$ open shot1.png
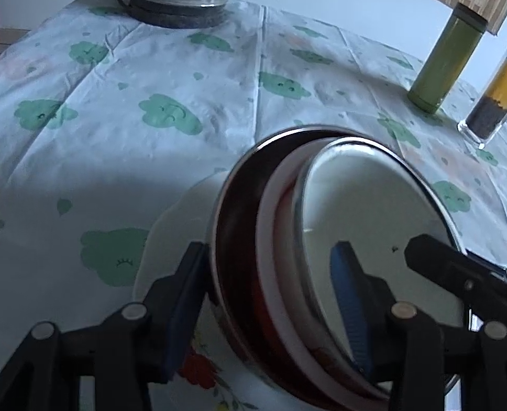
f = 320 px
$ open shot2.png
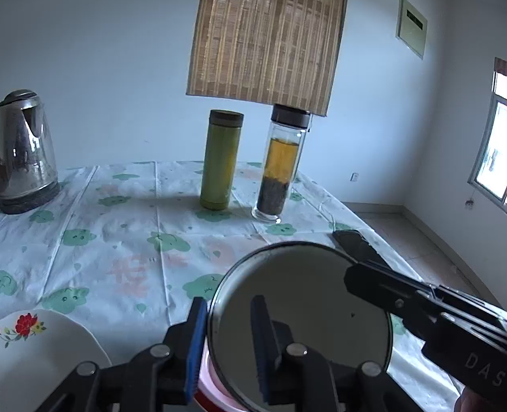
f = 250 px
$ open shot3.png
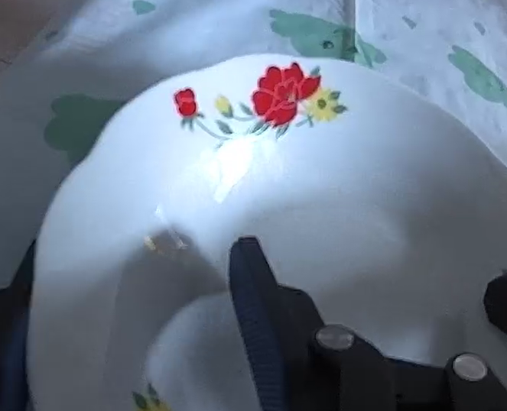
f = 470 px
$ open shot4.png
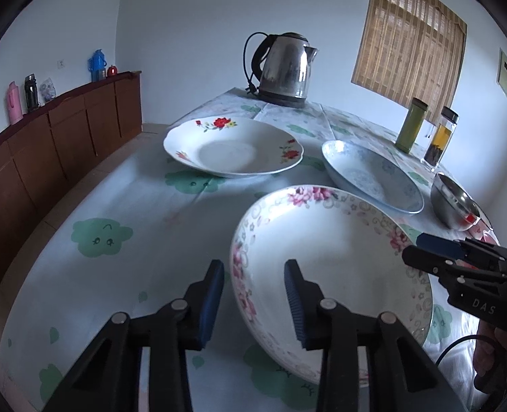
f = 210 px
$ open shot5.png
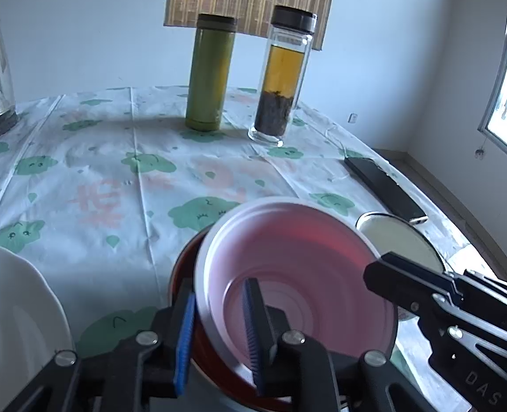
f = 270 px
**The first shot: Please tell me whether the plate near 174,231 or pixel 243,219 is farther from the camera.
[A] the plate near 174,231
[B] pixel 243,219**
A

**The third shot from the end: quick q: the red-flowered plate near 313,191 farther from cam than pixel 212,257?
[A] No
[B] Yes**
B

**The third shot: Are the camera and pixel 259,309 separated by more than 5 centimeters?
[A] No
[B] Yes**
B

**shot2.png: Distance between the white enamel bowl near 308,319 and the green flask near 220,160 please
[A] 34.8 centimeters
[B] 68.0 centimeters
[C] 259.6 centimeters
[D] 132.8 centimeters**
A

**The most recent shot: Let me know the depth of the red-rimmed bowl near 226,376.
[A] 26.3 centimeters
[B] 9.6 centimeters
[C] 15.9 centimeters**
B

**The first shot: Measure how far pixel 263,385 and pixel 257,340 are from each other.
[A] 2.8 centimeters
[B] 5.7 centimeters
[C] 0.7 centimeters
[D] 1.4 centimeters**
B

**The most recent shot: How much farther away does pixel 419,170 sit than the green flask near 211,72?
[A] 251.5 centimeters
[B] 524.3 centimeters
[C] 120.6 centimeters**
A

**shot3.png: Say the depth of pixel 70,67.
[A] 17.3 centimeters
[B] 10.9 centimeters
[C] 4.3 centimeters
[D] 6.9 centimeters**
A

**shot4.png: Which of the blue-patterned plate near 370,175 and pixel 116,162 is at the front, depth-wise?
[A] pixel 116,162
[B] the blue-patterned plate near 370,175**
B

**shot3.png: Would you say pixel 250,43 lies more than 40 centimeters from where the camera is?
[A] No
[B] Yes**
A

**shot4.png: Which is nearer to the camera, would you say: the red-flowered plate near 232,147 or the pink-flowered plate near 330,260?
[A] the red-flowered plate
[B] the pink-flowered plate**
B

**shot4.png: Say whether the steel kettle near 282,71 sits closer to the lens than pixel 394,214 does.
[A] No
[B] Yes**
A

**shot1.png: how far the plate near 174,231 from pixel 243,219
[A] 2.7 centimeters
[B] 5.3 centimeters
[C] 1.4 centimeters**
B

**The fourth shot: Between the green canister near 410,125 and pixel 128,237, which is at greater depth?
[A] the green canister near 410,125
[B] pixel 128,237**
A

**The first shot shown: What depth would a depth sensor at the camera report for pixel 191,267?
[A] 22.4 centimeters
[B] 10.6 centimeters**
B

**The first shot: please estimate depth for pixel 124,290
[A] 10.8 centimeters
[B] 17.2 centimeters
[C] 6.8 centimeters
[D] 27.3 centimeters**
B

